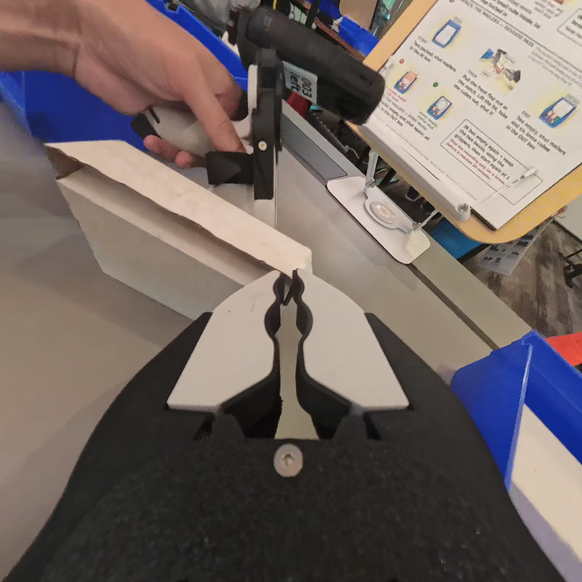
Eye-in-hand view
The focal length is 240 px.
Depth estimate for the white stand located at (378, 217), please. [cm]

Depth: 48.8 centimeters.

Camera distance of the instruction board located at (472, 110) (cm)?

Its depth is about 32.6 centimeters.

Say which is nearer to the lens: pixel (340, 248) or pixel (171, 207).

Closer: pixel (171, 207)

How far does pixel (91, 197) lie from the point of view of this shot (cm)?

Its depth is about 14.3 centimeters.

